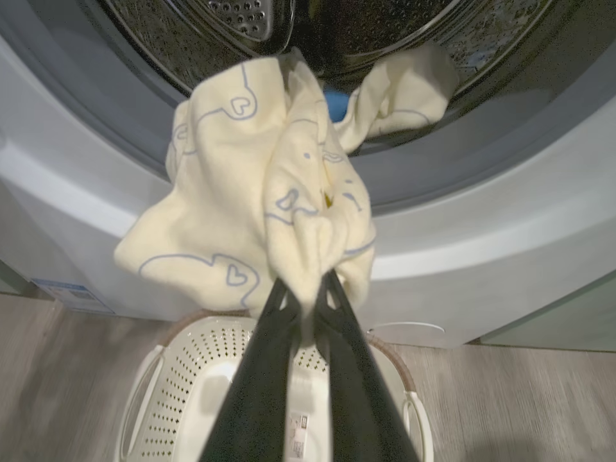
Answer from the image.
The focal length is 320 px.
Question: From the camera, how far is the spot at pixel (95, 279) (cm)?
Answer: 34.5

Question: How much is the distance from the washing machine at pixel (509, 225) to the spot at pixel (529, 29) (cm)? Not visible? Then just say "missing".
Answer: 13.2

